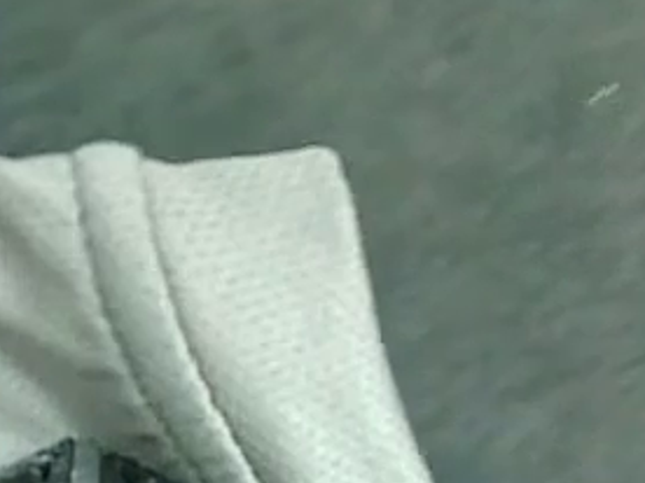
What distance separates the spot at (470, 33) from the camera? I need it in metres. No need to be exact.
0.13 metres
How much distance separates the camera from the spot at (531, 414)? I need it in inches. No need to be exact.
5 inches
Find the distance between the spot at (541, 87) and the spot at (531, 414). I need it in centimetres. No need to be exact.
4 centimetres
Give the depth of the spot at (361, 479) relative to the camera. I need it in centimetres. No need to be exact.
13 centimetres
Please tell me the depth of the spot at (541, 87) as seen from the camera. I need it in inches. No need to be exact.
5 inches
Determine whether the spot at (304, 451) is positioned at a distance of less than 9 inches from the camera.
Yep
